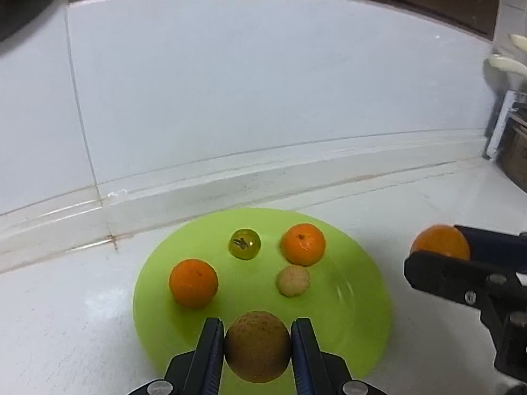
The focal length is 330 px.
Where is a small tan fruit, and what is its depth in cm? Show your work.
Location: (293, 281)
Endpoints: (276, 281), (310, 281)
Span in pixels = 310 - 276 = 34 px
Actual span: about 2.9 cm
Distance = focal length * actual span / span in pixels = 330 * 2.9 / 34 = 28.1 cm
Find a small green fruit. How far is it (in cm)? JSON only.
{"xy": [243, 243], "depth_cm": 30.4}
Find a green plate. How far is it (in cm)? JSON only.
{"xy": [347, 330], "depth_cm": 25.5}
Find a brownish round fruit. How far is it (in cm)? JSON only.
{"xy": [258, 347], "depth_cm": 10.9}
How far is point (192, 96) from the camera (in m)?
0.292
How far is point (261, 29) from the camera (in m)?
0.272
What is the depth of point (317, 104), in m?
0.358
